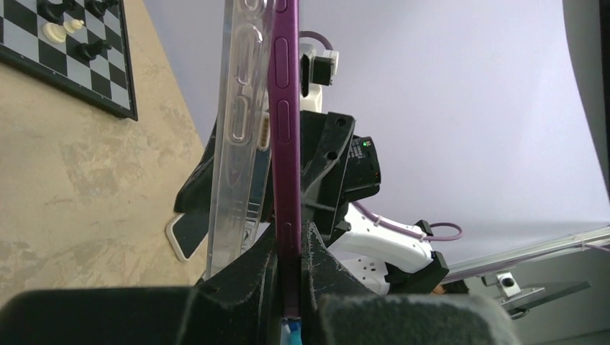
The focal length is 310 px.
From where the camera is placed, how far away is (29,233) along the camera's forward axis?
1.048 feet

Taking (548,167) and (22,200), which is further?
(548,167)

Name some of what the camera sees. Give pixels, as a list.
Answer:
- translucent phone case [240, 129]

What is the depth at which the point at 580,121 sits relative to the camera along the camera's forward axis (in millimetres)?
728

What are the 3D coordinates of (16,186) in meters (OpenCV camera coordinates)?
(-0.307, 0.012, 0.320)

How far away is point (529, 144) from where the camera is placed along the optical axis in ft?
2.448

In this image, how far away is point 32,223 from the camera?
1.065ft

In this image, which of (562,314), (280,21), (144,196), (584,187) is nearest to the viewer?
(280,21)

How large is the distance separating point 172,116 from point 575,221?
3.336 feet

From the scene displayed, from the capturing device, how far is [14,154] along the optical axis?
0.327 m

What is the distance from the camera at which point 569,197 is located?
30.38 inches

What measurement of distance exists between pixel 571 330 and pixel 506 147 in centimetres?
294.7

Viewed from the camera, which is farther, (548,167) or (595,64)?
(595,64)

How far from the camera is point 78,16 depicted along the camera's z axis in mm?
449

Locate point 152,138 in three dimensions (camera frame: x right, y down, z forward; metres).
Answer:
(-0.295, -0.069, 0.576)

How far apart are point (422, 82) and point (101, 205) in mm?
677

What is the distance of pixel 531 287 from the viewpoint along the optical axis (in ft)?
2.538

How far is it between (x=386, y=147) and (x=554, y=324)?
9.833 feet
